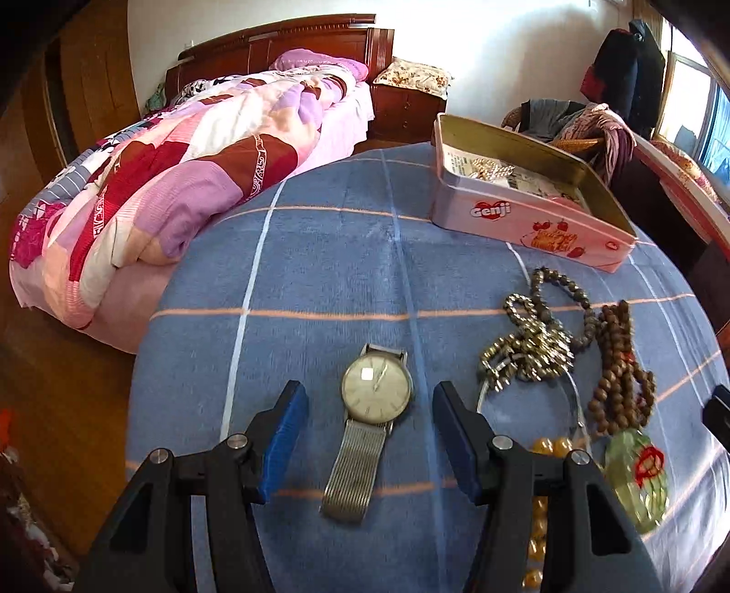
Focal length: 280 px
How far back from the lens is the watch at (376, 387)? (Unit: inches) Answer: 4.7 inches
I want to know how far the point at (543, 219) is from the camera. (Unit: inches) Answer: 6.7 inches
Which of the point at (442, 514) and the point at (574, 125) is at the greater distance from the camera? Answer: The point at (574, 125)
